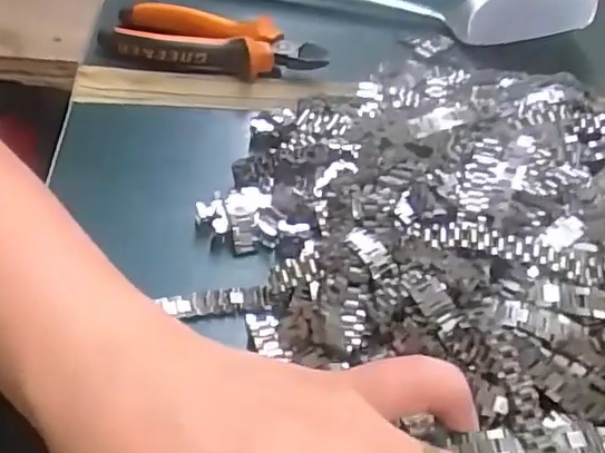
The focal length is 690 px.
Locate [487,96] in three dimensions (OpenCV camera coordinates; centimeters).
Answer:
(10.9, -7.8, 41.2)

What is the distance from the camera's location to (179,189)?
0.370 m

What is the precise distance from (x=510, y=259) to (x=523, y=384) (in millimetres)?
55

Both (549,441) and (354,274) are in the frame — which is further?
(354,274)

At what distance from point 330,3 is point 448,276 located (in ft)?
1.010

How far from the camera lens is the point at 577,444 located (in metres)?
0.281

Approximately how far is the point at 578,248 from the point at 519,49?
215 mm

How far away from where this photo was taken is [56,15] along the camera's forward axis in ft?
1.652

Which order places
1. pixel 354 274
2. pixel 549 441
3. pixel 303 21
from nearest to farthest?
pixel 549 441 < pixel 354 274 < pixel 303 21

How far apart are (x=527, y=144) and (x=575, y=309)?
89mm

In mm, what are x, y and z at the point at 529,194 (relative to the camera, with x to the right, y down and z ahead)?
(106, -16, 332)

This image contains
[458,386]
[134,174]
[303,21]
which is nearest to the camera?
[458,386]

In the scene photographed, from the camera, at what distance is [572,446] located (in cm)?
27.9

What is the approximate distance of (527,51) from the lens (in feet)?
1.596

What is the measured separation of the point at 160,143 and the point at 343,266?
14.8cm

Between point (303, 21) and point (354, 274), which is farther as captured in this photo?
point (303, 21)

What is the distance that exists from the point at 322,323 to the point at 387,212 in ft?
0.235

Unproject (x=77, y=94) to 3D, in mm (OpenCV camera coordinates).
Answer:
(-144, -84, 423)

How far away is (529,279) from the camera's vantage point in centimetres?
30.9

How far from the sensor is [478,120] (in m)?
0.381

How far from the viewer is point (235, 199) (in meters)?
0.351

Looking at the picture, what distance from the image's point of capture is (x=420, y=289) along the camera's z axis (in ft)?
0.957

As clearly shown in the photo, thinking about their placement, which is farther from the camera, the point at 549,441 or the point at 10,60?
the point at 10,60
